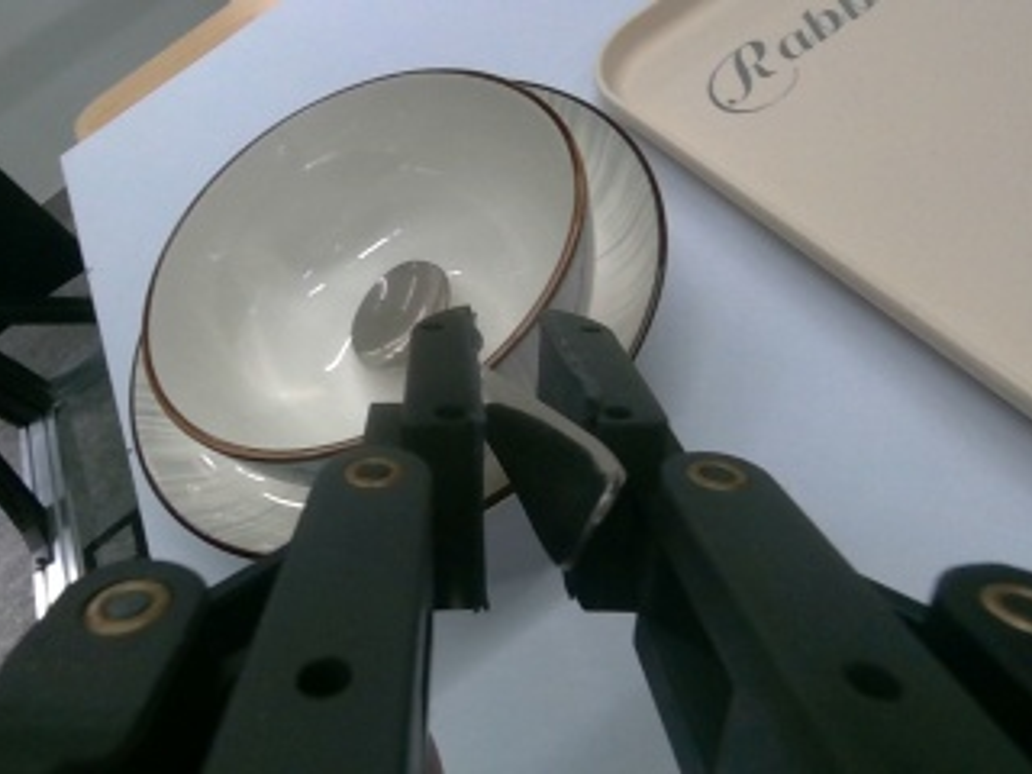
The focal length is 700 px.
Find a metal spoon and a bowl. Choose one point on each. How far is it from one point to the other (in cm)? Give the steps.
Metal spoon: pixel (407, 295), depth: about 20.3 cm
Bowl: pixel (420, 169), depth: about 20.2 cm
Offset in the image plane: about 3.6 cm
Depth offset = 20.3 - 20.2 = 0.1 cm
Total distance = sqrt(offset in the image plane^2 + depth offset^2) = sqrt(3.6^2 + 0.1^2) = 3.6 cm
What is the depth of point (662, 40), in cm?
27.3
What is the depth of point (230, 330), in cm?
19.9
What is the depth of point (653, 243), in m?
0.189
